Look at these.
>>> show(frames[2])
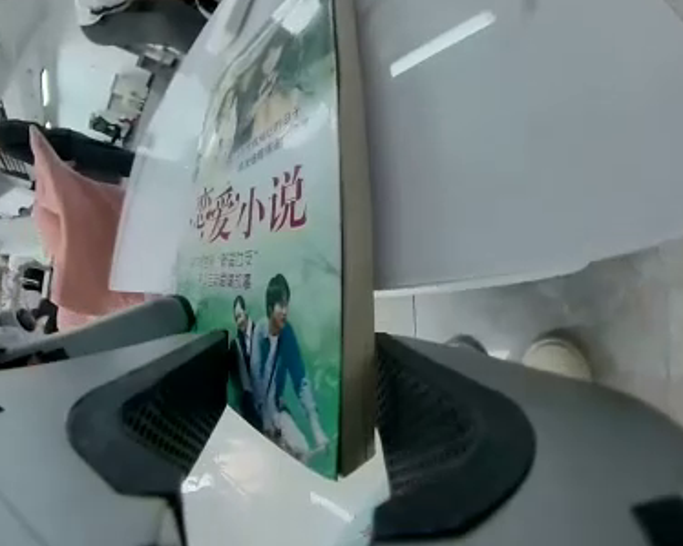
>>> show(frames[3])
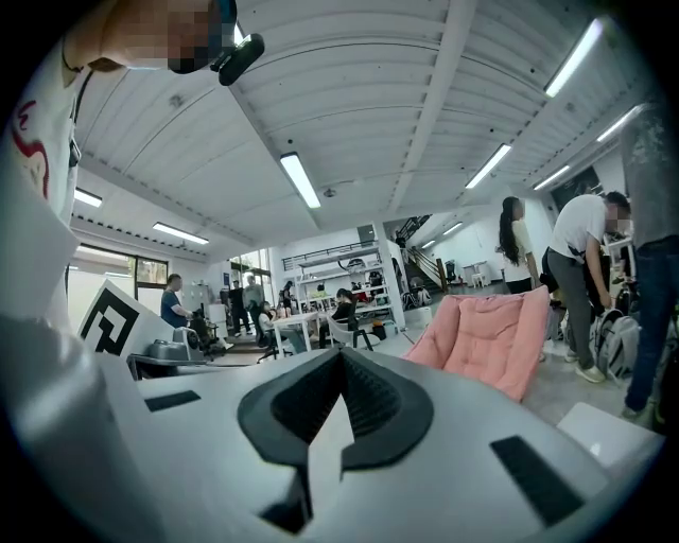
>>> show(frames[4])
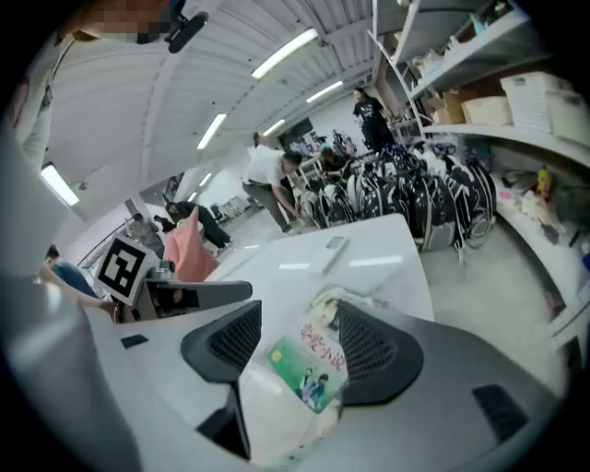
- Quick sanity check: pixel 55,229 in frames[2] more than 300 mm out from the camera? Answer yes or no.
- yes
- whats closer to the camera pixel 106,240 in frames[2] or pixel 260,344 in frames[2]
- pixel 260,344 in frames[2]
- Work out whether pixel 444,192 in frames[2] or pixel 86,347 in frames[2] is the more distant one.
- pixel 86,347 in frames[2]
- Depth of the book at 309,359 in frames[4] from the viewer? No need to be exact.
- approx. 182 mm
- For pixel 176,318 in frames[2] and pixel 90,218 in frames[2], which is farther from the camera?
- pixel 90,218 in frames[2]
